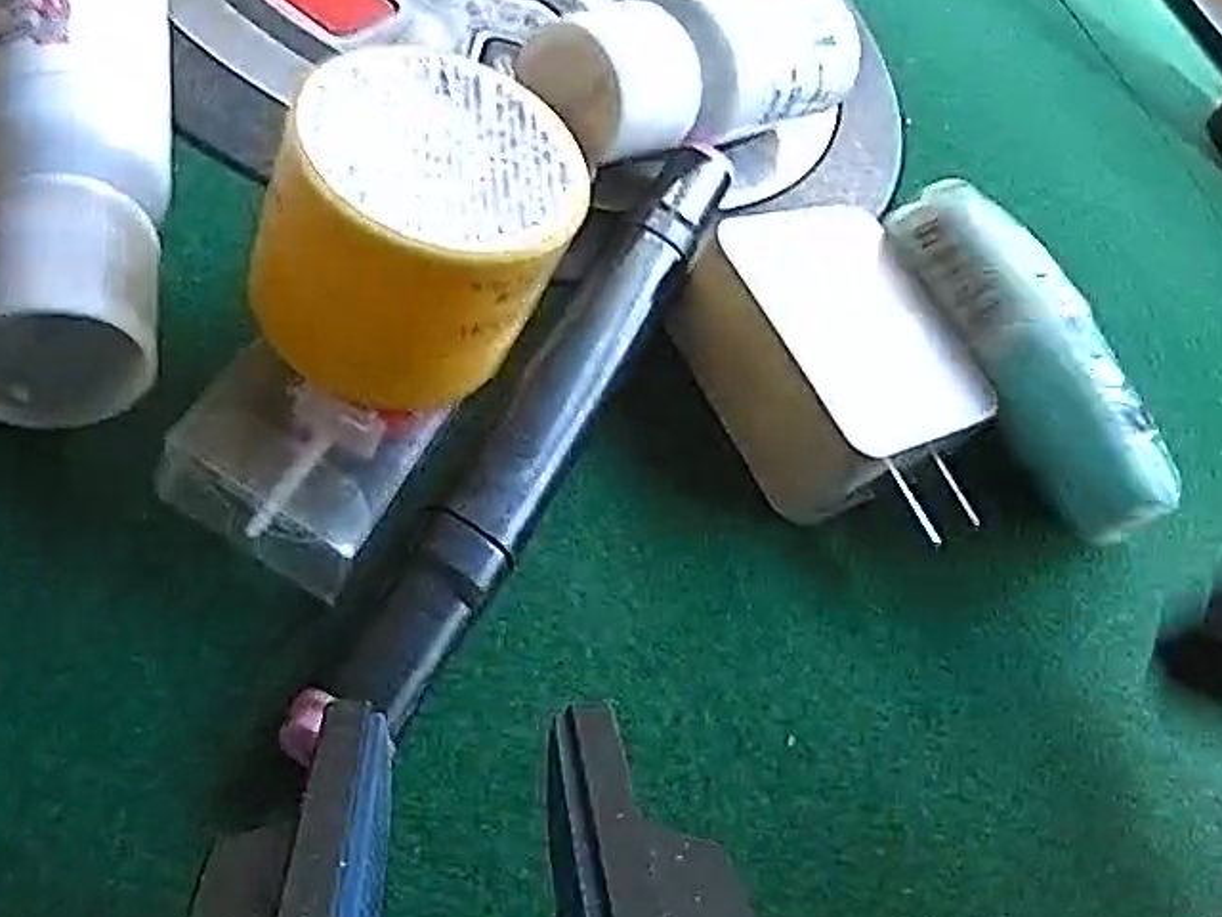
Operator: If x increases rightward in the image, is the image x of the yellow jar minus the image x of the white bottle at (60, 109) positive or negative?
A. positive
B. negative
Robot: A
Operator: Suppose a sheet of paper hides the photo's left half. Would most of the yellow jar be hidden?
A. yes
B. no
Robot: A
